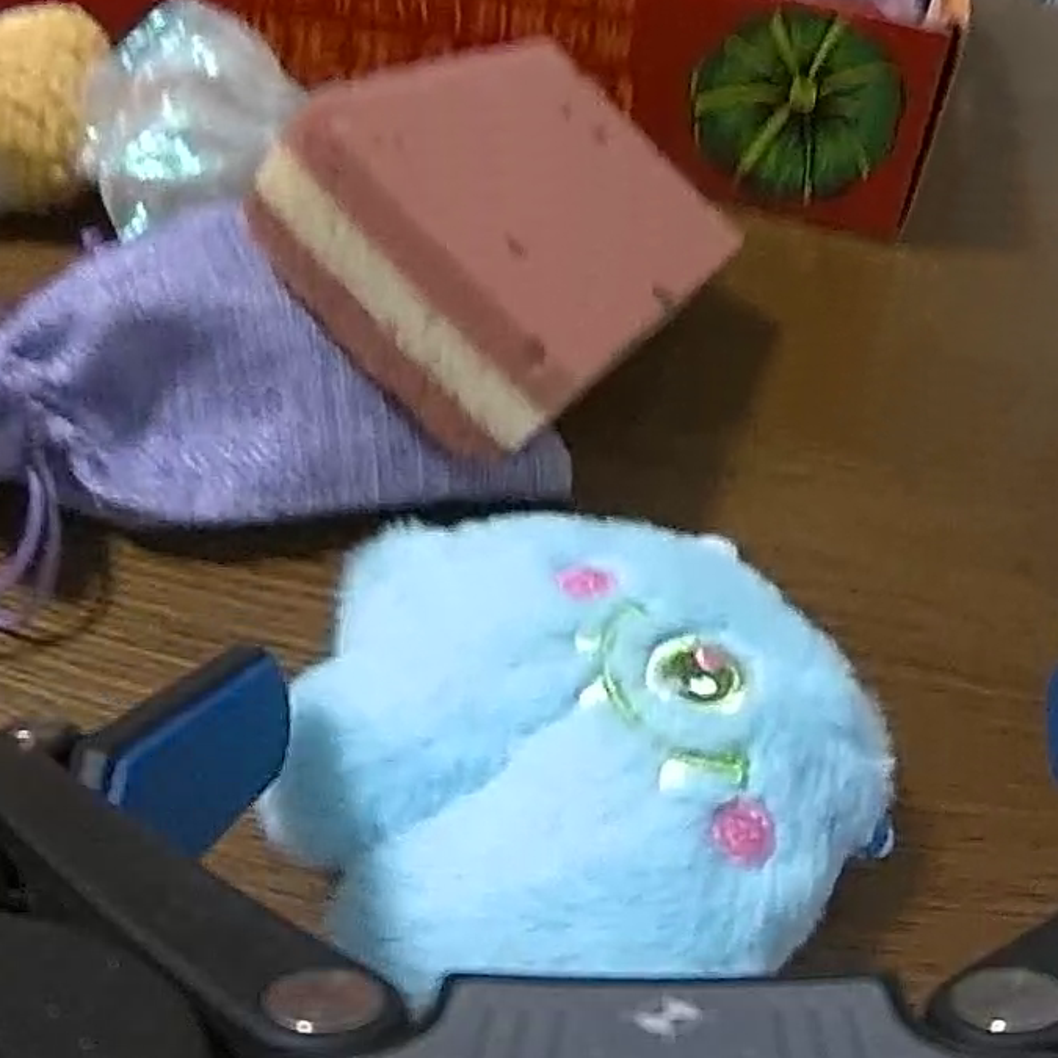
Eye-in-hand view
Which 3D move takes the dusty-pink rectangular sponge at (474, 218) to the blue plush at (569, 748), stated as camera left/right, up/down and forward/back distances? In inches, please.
right: 0.8 / down: 3.1 / back: 2.1
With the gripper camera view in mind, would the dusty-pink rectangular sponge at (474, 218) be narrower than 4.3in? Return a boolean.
True
